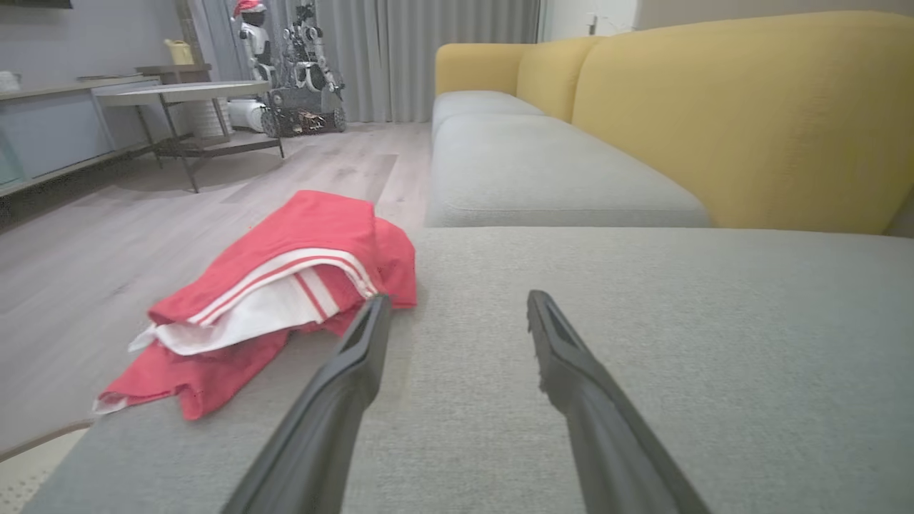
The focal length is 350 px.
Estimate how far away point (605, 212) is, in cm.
65.0
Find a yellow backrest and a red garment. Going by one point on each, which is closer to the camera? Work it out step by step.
Yellow backrest: at (760, 104), depth ≈ 61.0 cm
Red garment: at (322, 247), depth ≈ 23.3 cm
Compare the depths: 23.3 < 61.0
Closer: red garment
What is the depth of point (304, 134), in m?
2.949
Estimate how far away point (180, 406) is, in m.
0.240
